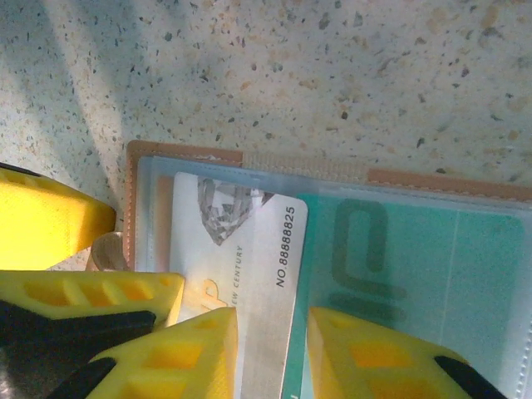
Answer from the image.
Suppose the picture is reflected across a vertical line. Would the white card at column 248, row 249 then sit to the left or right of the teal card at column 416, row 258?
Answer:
right
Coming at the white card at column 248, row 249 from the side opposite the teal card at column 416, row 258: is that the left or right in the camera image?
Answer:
left
